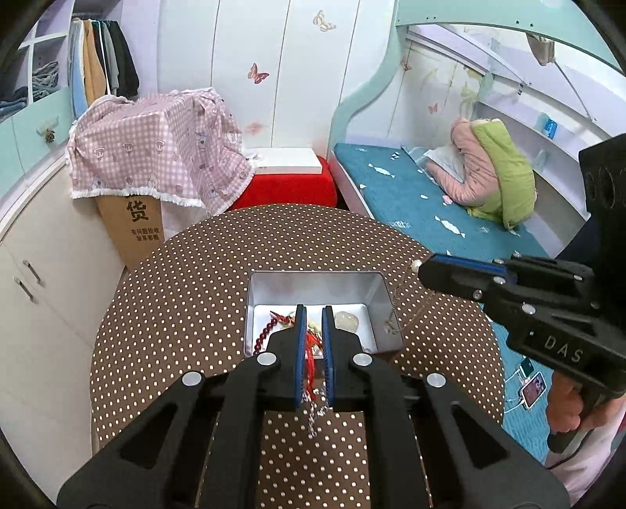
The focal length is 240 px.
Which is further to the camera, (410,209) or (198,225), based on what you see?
(410,209)

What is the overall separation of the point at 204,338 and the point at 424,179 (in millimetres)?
1418

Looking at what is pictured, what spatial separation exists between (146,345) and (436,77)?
1.950 meters

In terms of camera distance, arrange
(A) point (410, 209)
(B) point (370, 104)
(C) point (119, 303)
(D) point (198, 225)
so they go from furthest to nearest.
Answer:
(B) point (370, 104), (A) point (410, 209), (D) point (198, 225), (C) point (119, 303)

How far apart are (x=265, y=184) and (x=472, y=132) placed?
121.5 cm

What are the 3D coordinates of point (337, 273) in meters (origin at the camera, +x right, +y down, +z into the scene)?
(0.025, 0.023, 0.253)

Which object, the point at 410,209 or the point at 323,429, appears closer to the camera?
the point at 323,429

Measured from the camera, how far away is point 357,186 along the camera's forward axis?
1153mm

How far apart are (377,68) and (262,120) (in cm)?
81.0

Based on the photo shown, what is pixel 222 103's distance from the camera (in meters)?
1.005

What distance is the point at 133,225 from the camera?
33.12 inches

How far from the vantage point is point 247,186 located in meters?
1.224

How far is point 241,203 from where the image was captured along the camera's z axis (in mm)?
1289

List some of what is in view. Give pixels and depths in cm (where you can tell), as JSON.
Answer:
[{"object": "red cord", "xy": [309, 354]}, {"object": "thin silver chain", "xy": [315, 409]}, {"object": "open tin", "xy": [317, 284], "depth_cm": 26.4}, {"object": "pale stone", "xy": [346, 321], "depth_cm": 27.8}, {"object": "dotted table", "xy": [176, 294], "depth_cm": 28.1}]

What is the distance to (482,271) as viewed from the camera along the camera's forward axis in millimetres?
102

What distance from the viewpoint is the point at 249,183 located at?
1.222m

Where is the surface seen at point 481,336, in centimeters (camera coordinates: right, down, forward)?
(25.0, 12.7, 27.7)

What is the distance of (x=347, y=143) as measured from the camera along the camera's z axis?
58.98 inches
